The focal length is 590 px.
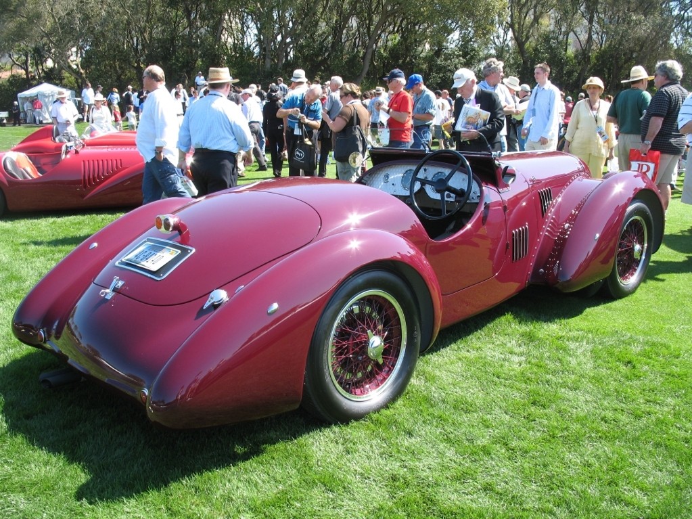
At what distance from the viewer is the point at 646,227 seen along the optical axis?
4.89 metres

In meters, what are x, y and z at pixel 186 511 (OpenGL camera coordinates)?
(-0.63, -0.99, -2.30)

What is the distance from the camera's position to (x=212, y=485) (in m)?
2.46

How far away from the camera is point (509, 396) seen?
3252 mm

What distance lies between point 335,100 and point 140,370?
29.9 feet

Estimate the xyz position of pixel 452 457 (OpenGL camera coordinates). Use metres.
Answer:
(0.49, -0.91, -2.70)

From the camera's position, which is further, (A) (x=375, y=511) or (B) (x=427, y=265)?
(B) (x=427, y=265)

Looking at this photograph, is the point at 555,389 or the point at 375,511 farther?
the point at 555,389

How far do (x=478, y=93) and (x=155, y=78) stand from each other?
354 centimetres

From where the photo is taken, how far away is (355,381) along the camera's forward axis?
296 cm

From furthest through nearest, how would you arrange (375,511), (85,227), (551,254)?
(85,227)
(551,254)
(375,511)

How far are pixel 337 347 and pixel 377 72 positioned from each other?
4108 centimetres

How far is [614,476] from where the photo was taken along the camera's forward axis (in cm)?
257

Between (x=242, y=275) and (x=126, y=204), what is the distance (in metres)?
6.25

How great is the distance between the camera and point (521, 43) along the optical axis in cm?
4106

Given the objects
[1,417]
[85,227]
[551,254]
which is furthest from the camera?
[85,227]

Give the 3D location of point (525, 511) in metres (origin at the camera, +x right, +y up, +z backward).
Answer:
(0.72, -1.01, -2.35)

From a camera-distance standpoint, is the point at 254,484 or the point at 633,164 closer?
the point at 254,484

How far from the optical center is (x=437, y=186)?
387 centimetres

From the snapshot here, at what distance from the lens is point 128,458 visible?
262 cm

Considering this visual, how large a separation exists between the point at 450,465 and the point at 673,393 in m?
1.53

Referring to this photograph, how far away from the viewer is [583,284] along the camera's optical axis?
425 centimetres

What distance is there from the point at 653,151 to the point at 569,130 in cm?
123
